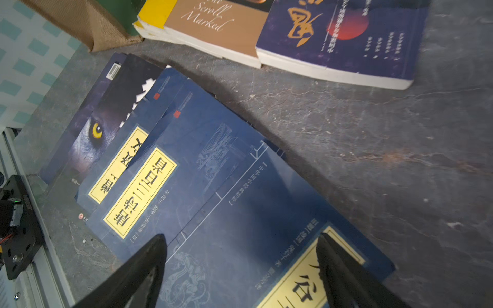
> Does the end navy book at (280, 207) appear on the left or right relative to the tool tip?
right
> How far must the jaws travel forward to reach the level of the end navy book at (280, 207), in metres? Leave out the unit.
0.050
